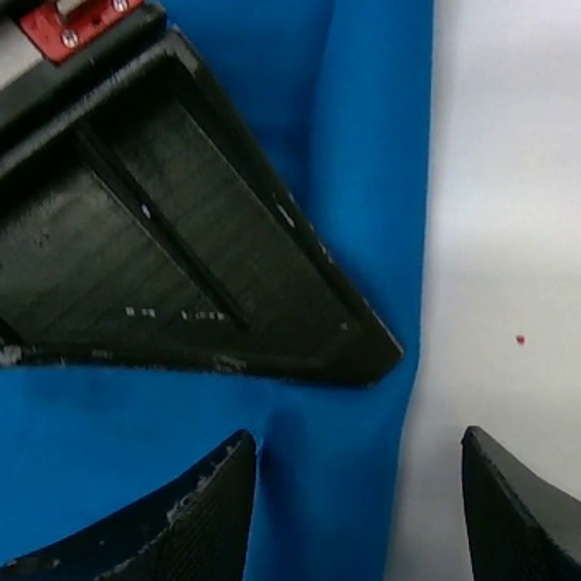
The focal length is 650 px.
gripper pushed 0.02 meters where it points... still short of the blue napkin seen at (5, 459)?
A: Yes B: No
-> A
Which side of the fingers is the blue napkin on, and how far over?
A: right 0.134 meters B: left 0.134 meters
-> B
